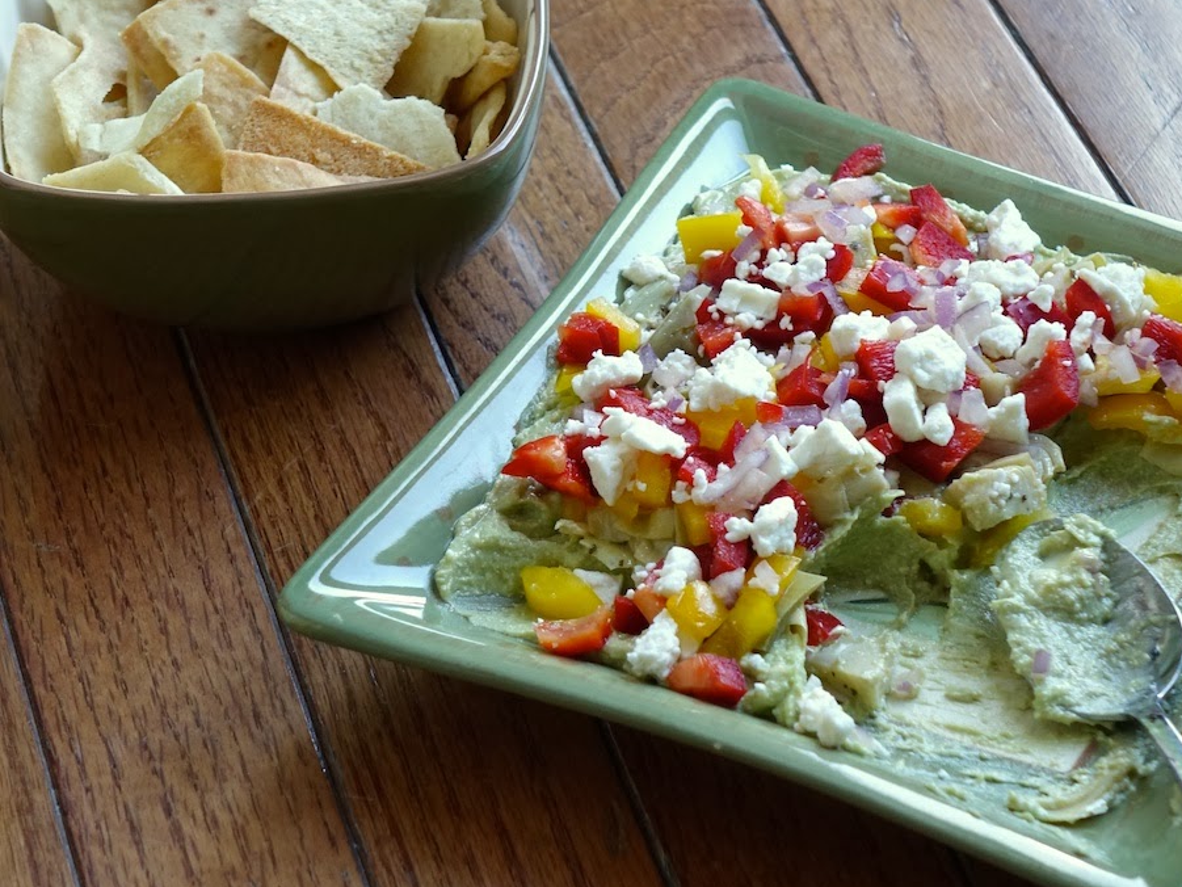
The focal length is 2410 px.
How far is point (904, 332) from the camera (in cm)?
54.9
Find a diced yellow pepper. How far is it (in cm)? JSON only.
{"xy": [1143, 416], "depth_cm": 54.3}
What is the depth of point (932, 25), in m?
0.683
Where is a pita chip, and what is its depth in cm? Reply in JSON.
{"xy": [352, 4], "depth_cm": 60.1}
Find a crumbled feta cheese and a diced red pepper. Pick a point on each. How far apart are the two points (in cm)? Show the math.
Crumbled feta cheese: at (731, 378), depth ≈ 53.4 cm
Diced red pepper: at (551, 466), depth ≈ 53.4 cm
Difference in the image plane ≈ 4.4 cm
Depth difference = 53.4 - 53.4 = 0.0 cm
Distance = √(difference in the image plane² + depth difference²) = √(4.4² + 0.0²) = 4.4 cm
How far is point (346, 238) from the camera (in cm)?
56.6
